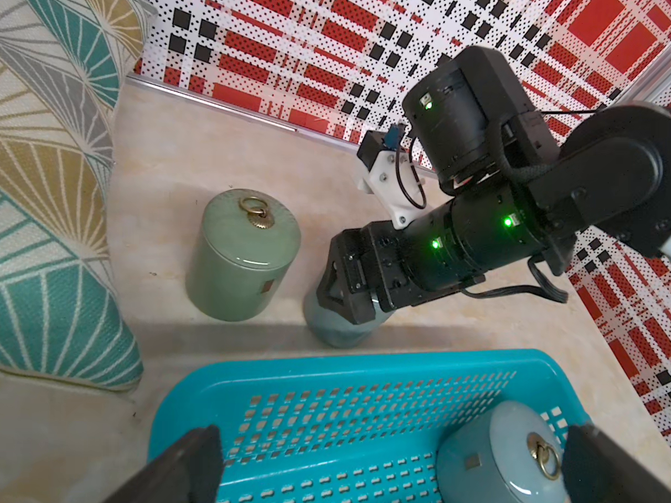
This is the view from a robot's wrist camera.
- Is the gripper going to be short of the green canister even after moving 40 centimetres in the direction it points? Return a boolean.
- False
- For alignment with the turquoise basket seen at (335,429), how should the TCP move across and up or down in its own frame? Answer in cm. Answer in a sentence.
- The gripper should go 4.2 centimetres to the left and 16.9 centimetres down.
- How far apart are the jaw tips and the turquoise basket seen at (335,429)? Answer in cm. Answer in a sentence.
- Distance is 21.9 centimetres.
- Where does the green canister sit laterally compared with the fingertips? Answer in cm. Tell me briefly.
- Around 11.3 centimetres to the left.
